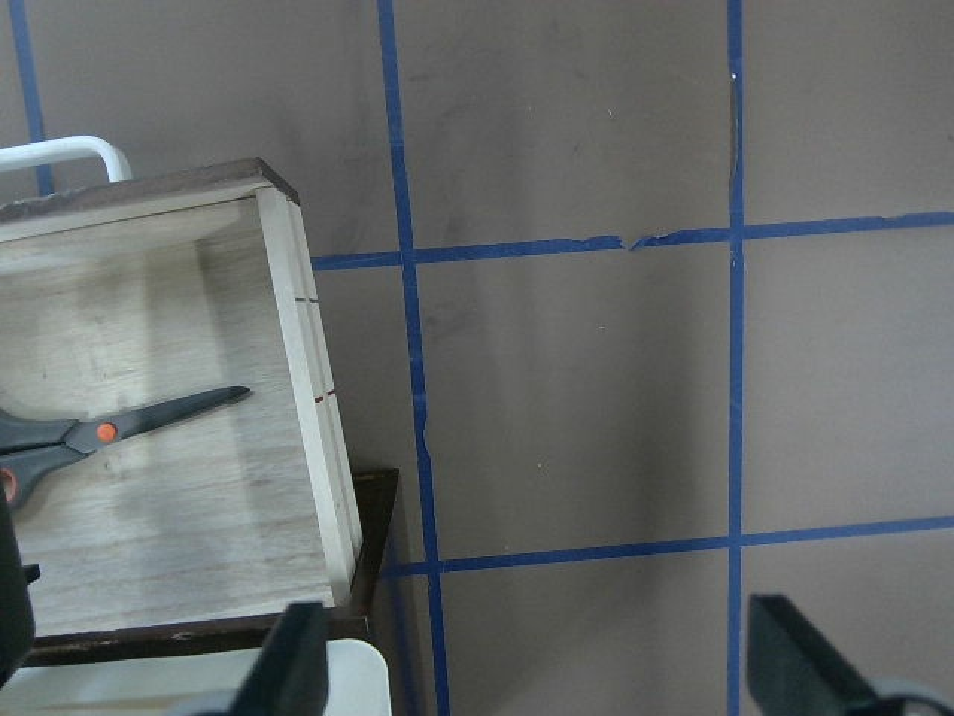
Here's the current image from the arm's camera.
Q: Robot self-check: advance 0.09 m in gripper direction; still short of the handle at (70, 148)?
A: yes
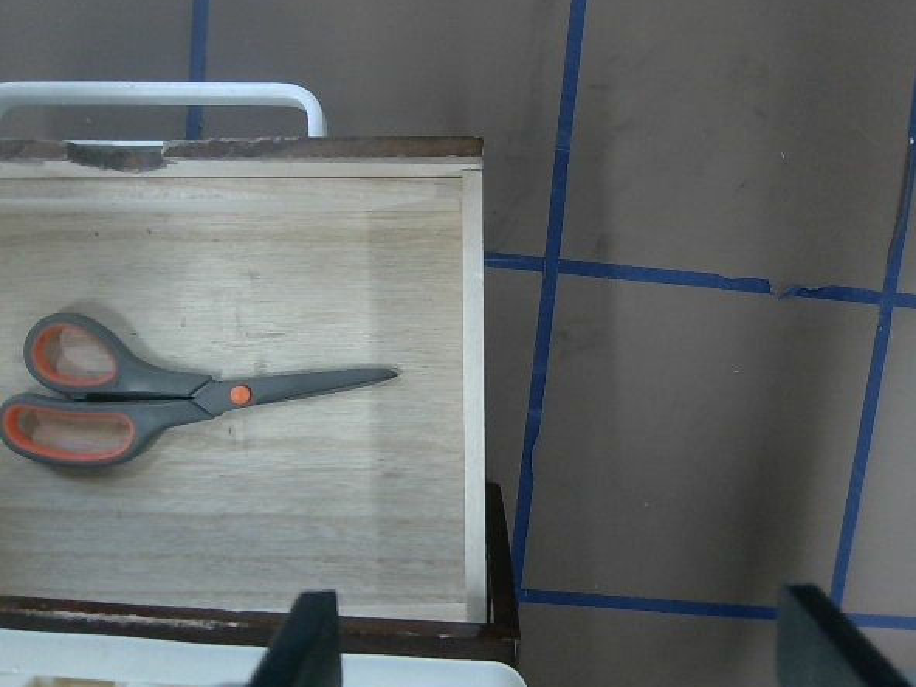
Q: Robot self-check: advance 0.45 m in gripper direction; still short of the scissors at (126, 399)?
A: no
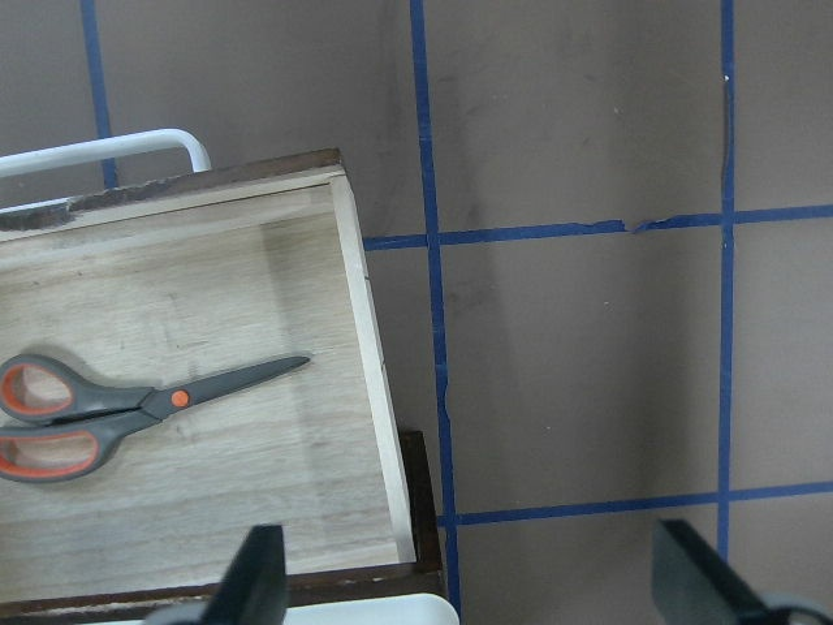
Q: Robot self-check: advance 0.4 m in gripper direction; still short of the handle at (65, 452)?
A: no
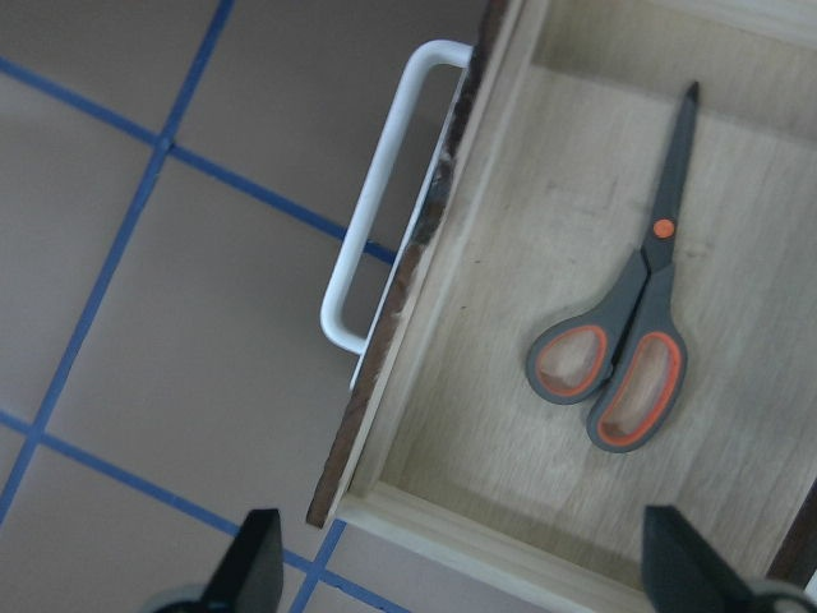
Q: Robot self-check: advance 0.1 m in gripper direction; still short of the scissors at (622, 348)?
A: yes
